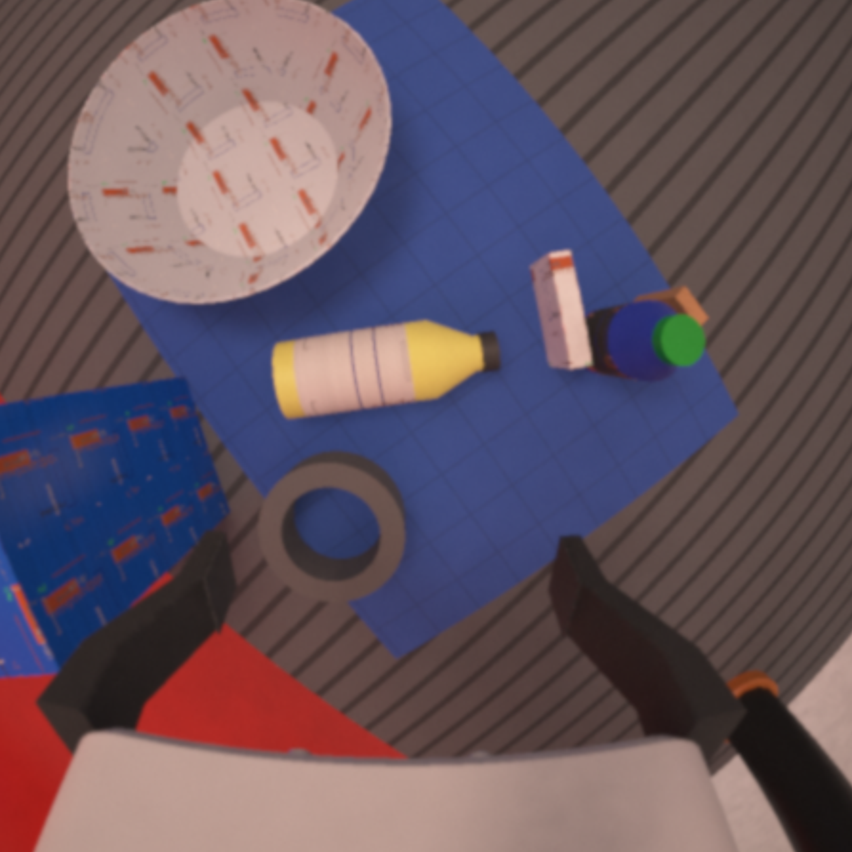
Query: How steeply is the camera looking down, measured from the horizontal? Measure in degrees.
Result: 82°
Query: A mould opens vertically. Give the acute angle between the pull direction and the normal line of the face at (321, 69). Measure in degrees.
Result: 65°
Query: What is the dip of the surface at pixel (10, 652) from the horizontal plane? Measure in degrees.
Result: 0°
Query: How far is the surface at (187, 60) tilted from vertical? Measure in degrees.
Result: 24°
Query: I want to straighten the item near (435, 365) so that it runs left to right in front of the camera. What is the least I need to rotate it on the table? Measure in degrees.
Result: 8°
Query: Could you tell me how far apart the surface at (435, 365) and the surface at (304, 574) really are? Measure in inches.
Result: 7 inches
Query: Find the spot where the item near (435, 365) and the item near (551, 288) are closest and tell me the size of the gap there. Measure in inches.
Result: 2 inches
